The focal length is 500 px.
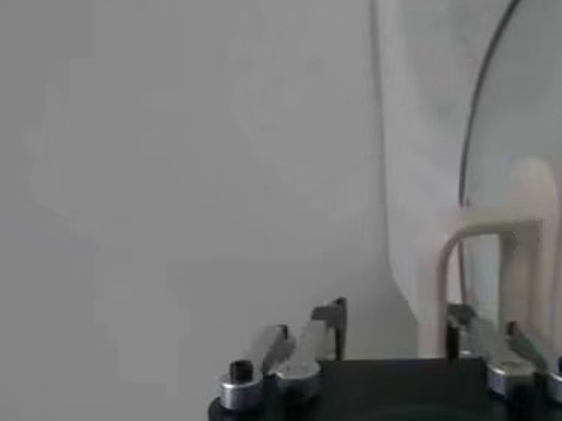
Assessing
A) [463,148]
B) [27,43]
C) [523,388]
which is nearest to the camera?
[523,388]

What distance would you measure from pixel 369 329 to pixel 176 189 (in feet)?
0.98

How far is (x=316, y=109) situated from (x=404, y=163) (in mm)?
135

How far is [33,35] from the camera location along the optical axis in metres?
0.55

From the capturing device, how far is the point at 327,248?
0.61 metres

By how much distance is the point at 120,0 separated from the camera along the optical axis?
53.8 cm

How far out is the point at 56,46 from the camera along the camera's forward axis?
0.55 m

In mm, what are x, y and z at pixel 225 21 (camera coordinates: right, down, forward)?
(-58, -203, 545)

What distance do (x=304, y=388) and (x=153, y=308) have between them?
19.71 inches

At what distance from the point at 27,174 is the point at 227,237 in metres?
0.22

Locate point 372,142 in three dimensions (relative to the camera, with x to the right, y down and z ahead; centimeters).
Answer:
(11.0, -8.1, 58.3)

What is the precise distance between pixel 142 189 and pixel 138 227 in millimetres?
45

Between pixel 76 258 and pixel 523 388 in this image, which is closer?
pixel 523 388

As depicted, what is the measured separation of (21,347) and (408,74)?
0.54m

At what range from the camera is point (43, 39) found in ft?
1.80

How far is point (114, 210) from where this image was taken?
59.6cm

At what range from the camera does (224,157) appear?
58.3 centimetres

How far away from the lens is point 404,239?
531 millimetres

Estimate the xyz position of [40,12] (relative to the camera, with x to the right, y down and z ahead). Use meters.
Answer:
(-0.241, -0.201, 0.541)

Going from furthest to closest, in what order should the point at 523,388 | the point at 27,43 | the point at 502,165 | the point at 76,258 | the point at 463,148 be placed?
1. the point at 76,258
2. the point at 27,43
3. the point at 463,148
4. the point at 502,165
5. the point at 523,388

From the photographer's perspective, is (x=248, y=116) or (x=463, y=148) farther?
(x=248, y=116)

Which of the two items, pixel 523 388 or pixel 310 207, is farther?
pixel 310 207

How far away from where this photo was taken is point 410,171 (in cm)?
46.8
